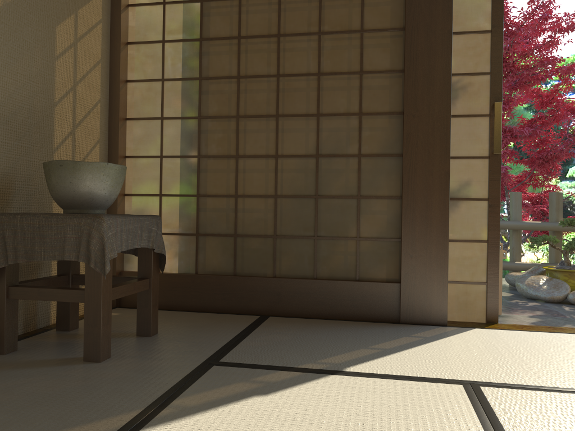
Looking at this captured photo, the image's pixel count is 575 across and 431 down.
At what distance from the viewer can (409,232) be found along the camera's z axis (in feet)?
9.35

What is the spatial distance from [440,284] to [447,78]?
117 cm

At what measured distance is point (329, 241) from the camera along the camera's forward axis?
9.93 ft

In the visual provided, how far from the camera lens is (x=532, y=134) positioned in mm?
5701

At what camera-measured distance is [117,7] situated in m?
3.20

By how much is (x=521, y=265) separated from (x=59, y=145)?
4.57m

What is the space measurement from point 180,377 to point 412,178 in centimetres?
171

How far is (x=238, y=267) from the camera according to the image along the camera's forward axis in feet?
10.3

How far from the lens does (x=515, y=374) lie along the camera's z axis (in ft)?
6.34

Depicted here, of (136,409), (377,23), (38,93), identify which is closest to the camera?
(136,409)

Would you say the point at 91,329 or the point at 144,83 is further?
the point at 144,83

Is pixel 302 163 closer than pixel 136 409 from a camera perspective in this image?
No

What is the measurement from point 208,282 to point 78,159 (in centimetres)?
106

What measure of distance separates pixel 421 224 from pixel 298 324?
0.90 metres

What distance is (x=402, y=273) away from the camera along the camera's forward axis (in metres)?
2.85

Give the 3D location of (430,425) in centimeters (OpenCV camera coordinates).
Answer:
(42, 61, 144)

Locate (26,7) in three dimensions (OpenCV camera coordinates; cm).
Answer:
(-129, -103, 246)

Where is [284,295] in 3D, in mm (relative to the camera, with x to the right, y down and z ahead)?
(-15, 486, 3027)

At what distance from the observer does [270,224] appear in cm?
310

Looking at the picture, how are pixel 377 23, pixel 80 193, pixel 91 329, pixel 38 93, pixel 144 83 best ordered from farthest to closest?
1. pixel 144 83
2. pixel 377 23
3. pixel 38 93
4. pixel 80 193
5. pixel 91 329

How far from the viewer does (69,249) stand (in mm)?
1996

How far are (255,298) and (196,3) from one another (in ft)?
6.30

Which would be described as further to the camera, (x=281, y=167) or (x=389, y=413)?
(x=281, y=167)
